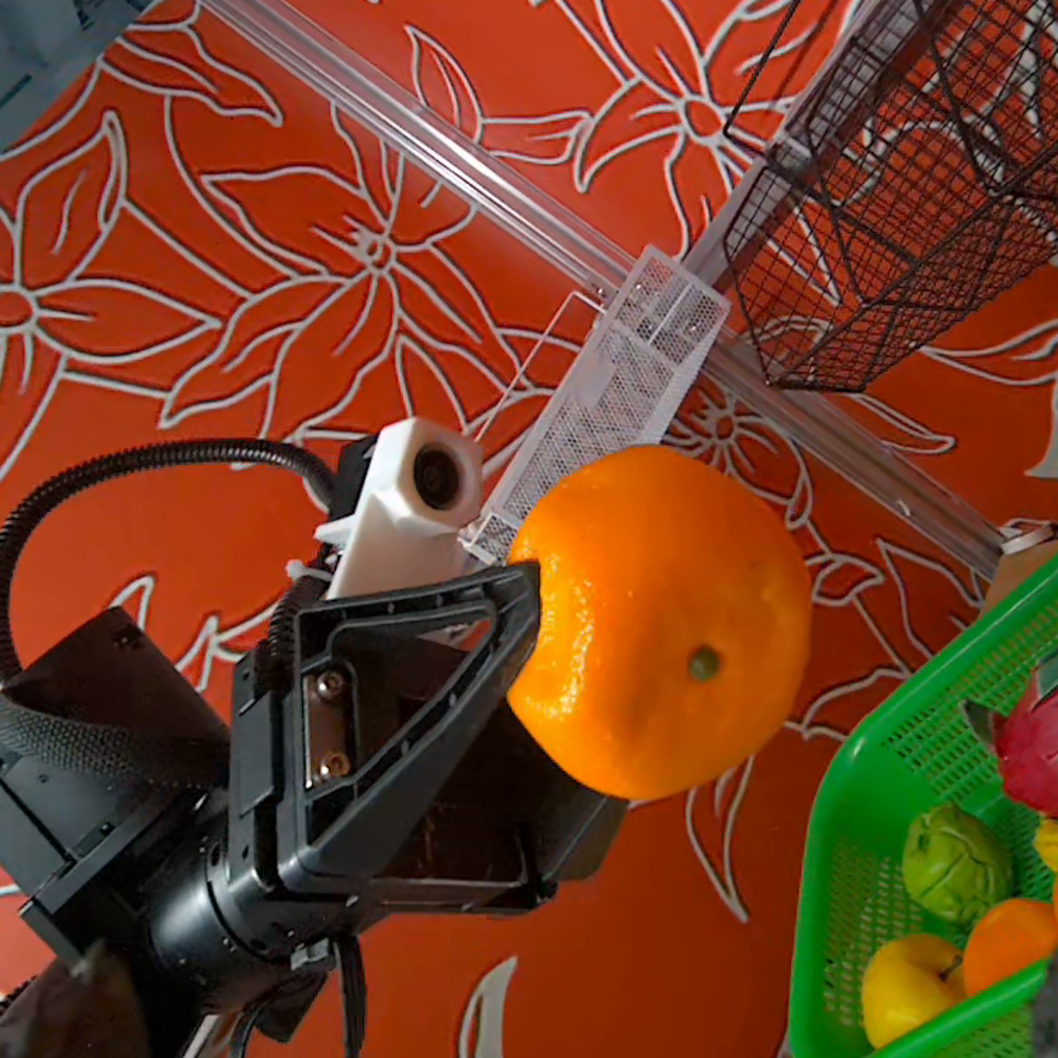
Query: If the orange at (659,677) rolls and bumps the fruit at (958,859), does the fruit at (958,859) get pushed left or right as the camera sees it?
Result: right
Query: If a robot told to pick up whichever of the fruit at (958,859) or the orange at (659,677) is on the left grabbed the wrong one, which did it grab?
Result: the fruit
Query: If the orange at (659,677) and the fruit at (958,859) swapped places, would the orange at (659,677) look smaller to the camera afterward?
Result: yes
Query: For a time-of-flight sensor at the lens, would the orange at (659,677) or the fruit at (958,859) return its echo later? Answer the fruit at (958,859) or the orange at (659,677).
Result: the fruit
